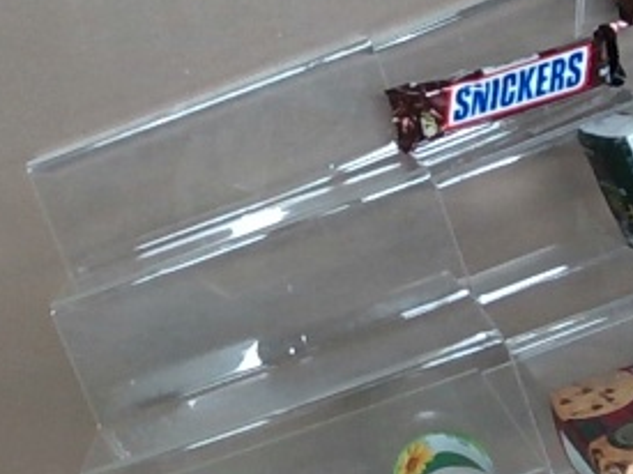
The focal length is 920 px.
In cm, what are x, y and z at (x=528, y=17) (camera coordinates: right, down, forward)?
(13.0, -13.6, 56.4)

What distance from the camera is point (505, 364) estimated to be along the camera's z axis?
461 mm

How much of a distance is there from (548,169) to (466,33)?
0.101 meters

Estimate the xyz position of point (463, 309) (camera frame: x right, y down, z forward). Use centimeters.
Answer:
(7.8, 3.8, 49.9)

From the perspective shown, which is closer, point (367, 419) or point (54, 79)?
point (367, 419)

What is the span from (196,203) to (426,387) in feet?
0.618

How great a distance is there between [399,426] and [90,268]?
0.724 feet

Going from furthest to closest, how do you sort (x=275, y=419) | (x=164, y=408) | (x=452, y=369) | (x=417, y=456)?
(x=164, y=408) > (x=275, y=419) > (x=452, y=369) > (x=417, y=456)

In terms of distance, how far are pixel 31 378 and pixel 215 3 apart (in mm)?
271

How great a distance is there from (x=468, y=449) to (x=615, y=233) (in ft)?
0.813

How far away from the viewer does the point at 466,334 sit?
1.599ft

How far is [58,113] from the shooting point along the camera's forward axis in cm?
55.9

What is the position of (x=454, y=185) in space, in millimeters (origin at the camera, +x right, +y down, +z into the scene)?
(87, -33, 585)

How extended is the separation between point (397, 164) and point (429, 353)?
0.427 ft

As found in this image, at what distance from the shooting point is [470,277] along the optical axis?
0.582 metres

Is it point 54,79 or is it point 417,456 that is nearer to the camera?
point 417,456

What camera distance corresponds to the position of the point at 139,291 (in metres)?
0.556

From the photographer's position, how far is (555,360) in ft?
1.886

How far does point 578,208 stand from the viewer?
0.589 m

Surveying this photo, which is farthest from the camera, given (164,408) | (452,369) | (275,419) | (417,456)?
(164,408)

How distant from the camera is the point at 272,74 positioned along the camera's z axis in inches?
22.08

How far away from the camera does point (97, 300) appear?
1.785 ft

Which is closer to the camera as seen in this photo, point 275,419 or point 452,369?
point 452,369
